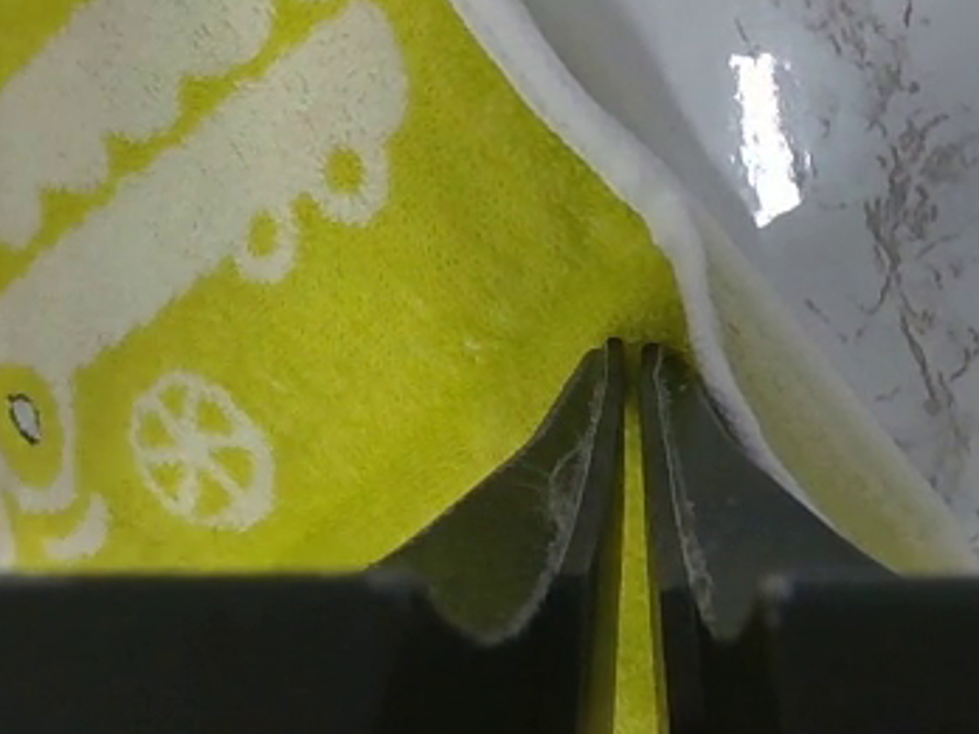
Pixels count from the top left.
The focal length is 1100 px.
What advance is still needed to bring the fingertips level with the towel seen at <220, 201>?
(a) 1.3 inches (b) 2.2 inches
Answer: (a) 1.3 inches
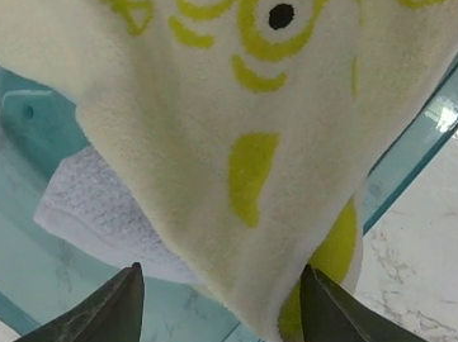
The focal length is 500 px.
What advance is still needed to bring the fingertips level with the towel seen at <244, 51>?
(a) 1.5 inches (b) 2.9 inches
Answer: (b) 2.9 inches
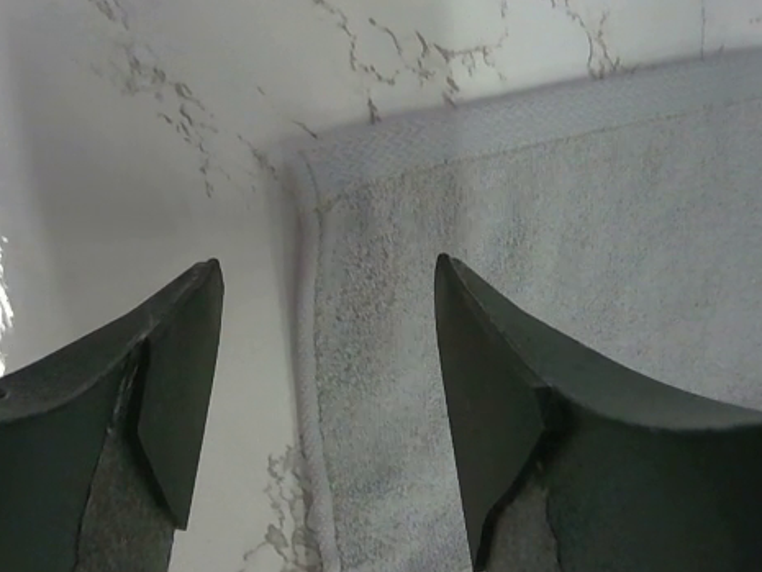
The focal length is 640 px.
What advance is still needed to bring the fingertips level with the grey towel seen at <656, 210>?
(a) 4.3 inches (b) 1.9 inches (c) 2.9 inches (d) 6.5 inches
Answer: (b) 1.9 inches
